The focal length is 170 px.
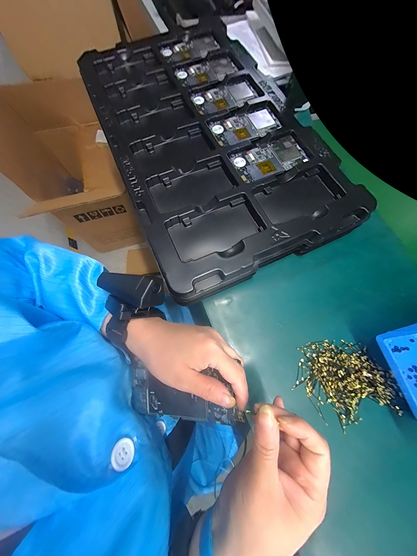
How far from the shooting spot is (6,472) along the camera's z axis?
0.101m

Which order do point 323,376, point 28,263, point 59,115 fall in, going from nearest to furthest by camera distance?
point 28,263, point 323,376, point 59,115

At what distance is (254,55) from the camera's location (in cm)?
40.6

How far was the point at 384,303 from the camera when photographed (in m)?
0.273

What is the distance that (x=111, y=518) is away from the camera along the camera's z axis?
4.90 inches

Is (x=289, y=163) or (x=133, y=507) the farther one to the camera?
(x=289, y=163)

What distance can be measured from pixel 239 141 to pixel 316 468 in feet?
1.378

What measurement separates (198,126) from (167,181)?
0.423 feet

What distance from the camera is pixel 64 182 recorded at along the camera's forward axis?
0.825 metres

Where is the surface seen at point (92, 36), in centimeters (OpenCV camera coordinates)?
(-51.0, -106.7, 77.2)

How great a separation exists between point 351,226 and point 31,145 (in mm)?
1040

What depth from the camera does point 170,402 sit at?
0.197 meters

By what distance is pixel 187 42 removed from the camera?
1.302 feet

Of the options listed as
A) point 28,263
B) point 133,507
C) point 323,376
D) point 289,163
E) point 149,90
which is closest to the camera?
point 133,507

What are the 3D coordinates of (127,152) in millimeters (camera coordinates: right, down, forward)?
(-140, -216, 301)

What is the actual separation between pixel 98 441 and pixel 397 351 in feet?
1.217

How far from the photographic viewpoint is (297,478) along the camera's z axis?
0.131m

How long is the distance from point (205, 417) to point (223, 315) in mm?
122

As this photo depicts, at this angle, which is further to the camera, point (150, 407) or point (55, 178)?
point (55, 178)

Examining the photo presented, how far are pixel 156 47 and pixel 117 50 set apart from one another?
0.087 metres

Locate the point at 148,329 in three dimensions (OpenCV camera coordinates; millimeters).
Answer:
(-62, 54, 181)

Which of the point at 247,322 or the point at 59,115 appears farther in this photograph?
the point at 59,115

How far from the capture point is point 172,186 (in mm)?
298
